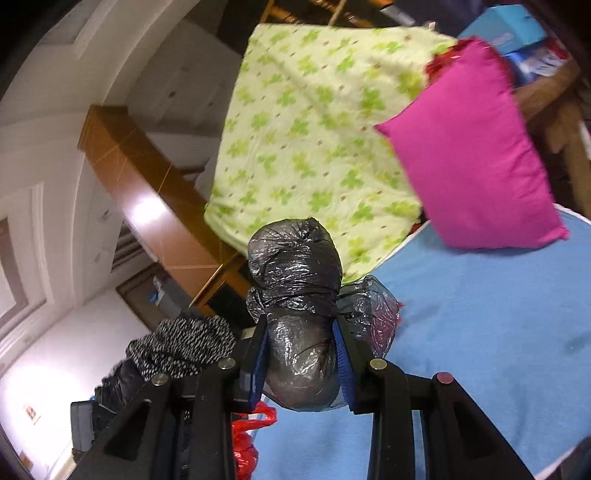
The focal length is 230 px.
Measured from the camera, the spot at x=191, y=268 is 124.2 cm away.
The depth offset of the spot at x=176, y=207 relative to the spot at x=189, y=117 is -125.4 cm.
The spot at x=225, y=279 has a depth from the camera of 120.3 cm.
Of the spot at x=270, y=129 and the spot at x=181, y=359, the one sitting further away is the spot at x=270, y=129.
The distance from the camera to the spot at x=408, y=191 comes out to 85.7 cm.
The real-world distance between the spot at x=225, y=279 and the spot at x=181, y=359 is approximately 52.3 cm.
